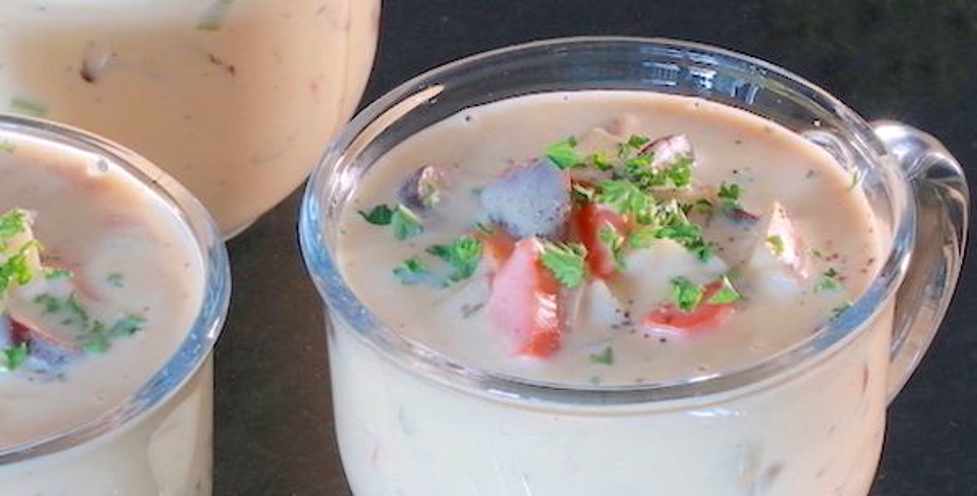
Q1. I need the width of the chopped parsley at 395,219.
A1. 0.006 m.

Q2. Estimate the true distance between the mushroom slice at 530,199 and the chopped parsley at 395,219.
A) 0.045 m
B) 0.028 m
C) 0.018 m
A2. B

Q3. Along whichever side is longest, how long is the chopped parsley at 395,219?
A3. 0.012 m.

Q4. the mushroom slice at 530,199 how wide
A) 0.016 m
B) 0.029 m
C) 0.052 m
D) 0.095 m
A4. A

